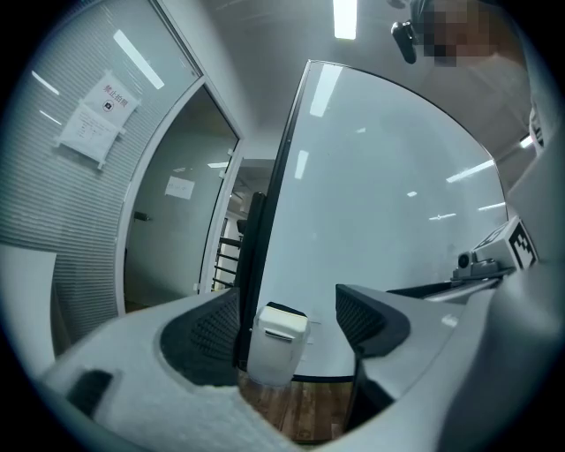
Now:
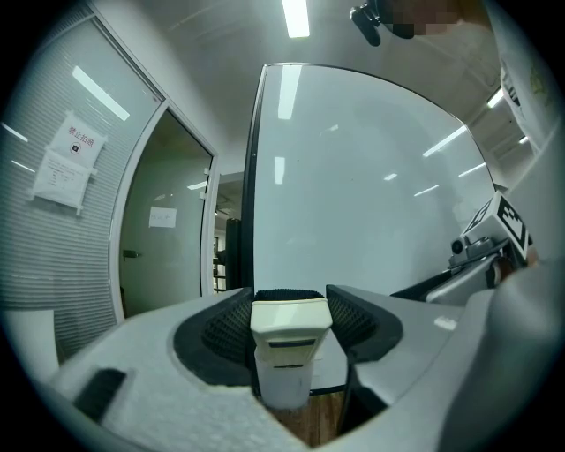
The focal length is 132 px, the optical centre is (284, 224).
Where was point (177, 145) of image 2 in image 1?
[206, 121]
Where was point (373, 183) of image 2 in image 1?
[390, 191]
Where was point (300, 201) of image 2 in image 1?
[319, 192]
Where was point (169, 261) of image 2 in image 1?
[177, 231]
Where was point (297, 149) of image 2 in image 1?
[326, 146]
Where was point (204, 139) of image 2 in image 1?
[233, 121]
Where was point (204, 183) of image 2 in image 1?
[225, 163]
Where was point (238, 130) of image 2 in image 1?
[268, 118]
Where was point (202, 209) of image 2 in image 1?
[219, 188]
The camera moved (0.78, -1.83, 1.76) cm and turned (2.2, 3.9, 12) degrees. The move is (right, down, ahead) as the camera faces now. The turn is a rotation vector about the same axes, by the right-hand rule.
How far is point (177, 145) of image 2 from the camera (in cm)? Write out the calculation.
Same point in image 1: (206, 121)
Lens distortion: too large to triangulate
Estimated depth ~ 101.2 cm
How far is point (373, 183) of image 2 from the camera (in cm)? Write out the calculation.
Same point in image 1: (390, 191)
Lens distortion: too large to triangulate
Estimated depth ~ 20.1 cm
